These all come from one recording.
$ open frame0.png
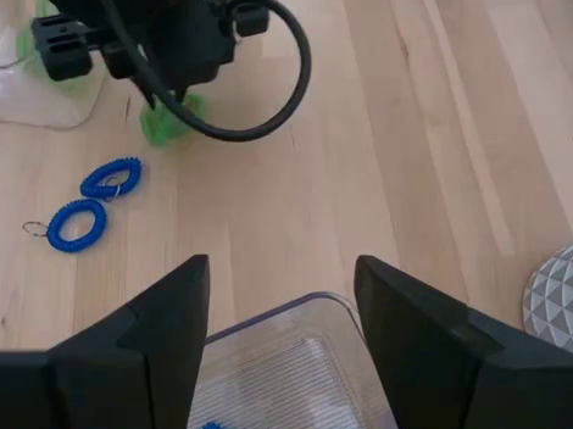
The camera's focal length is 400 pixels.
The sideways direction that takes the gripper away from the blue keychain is right.
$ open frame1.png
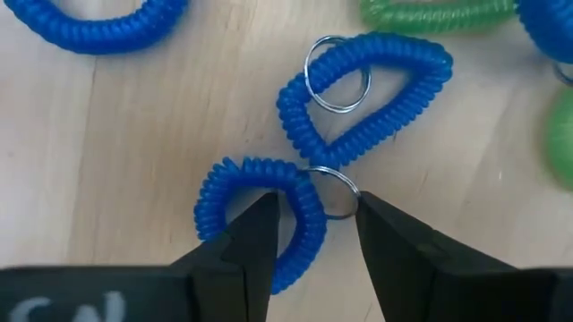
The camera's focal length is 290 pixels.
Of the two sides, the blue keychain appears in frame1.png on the right.
